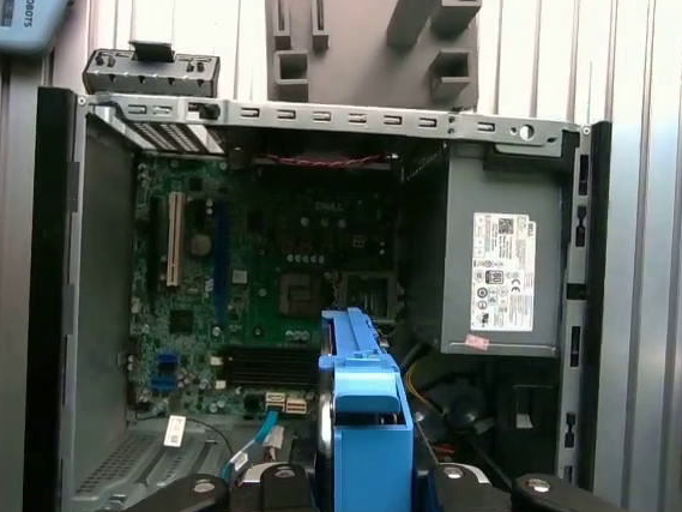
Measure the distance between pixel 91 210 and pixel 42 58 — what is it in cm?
21.1

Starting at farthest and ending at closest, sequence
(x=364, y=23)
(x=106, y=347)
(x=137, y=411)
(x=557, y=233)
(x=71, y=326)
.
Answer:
(x=364, y=23) → (x=137, y=411) → (x=106, y=347) → (x=557, y=233) → (x=71, y=326)

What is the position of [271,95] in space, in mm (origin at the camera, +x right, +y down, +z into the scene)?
(-66, -152, 450)

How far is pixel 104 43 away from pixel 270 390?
1.204 ft

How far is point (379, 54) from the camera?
466mm

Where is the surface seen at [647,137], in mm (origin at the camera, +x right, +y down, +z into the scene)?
(315, -122, 491)

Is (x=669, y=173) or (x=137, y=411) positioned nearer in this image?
(x=137, y=411)

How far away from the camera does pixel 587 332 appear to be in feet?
1.016

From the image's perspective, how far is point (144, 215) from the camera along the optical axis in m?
0.435

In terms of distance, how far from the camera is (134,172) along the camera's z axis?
0.435 meters

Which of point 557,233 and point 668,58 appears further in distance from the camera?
point 668,58

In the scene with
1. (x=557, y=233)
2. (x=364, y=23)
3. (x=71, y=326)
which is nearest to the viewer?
(x=71, y=326)

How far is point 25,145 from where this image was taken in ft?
1.458

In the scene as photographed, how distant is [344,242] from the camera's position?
449mm

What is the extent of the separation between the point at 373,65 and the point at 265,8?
0.116 m

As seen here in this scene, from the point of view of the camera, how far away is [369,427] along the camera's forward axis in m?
0.122

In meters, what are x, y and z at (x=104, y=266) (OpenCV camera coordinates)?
(-0.193, 0.009, 0.381)

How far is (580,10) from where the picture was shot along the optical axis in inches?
19.20

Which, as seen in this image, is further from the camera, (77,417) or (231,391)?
(231,391)

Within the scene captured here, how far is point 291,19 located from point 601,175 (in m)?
0.315

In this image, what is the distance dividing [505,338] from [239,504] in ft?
0.820

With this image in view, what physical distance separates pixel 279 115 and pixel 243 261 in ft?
0.607

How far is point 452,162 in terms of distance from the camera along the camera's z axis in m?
0.315
